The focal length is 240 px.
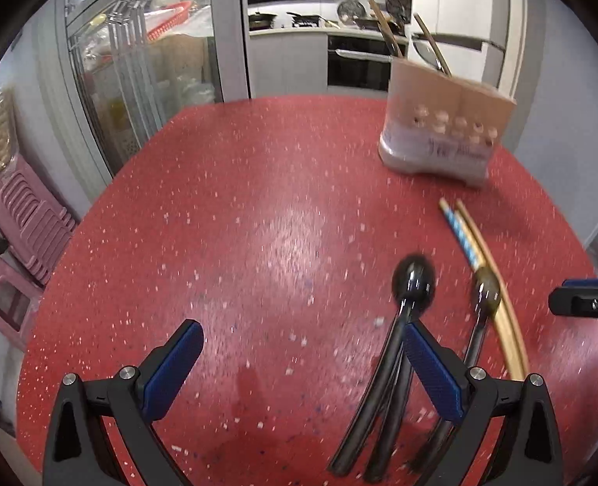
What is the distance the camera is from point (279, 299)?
152mm

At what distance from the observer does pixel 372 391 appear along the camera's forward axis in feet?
0.351

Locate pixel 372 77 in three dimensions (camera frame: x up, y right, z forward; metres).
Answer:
(1.295, 0.565, 1.487)

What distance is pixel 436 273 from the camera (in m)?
0.159

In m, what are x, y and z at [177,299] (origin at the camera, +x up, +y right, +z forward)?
(-0.040, -0.088, 0.153)

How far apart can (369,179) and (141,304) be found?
0.239 meters

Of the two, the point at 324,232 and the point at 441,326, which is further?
the point at 324,232

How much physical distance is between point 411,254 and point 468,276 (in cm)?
5.4

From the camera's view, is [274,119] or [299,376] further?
[274,119]

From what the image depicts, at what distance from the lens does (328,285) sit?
0.158 metres

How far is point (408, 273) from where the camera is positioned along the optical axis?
149 mm

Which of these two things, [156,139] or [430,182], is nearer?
[430,182]

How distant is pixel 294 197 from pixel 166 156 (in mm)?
234

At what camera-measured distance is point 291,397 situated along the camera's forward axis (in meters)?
0.111

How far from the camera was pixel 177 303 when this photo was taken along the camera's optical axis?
15.1 cm

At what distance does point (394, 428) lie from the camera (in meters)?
0.091

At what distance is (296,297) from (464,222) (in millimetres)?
172

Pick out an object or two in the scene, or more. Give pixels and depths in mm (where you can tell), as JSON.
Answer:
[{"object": "wooden chopsticks", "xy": [510, 328]}, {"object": "red speckled table", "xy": [260, 181], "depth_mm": 239}, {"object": "black spoons", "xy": [412, 278], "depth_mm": 145}]
